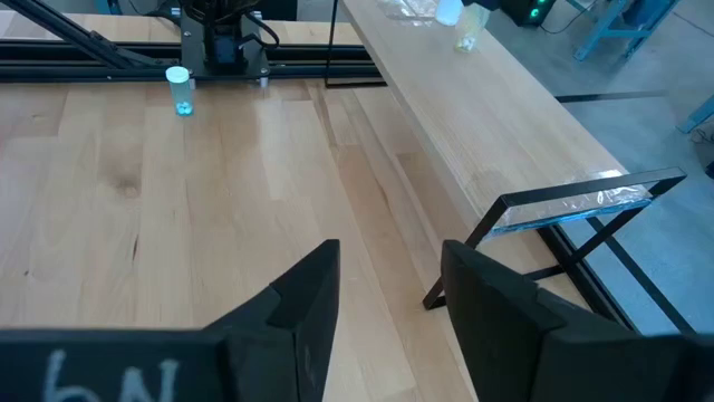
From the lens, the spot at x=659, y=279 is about 1.61 m away.
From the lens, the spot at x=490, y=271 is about 0.08 m away.
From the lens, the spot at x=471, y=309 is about 0.09 m away.
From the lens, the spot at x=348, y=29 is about 0.73 m away.
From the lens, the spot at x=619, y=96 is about 2.68 m away.
